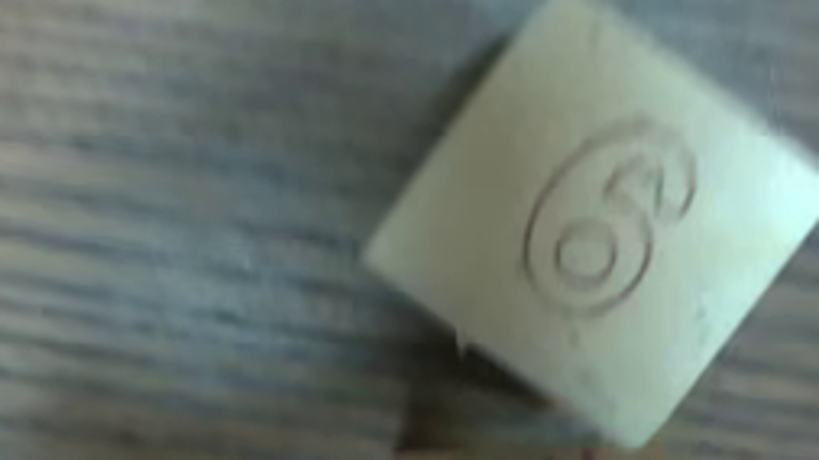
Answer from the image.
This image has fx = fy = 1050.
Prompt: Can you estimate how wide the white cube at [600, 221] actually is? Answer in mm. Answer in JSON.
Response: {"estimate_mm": 29}

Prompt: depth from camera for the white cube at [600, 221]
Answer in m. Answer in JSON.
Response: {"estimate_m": 0.089}

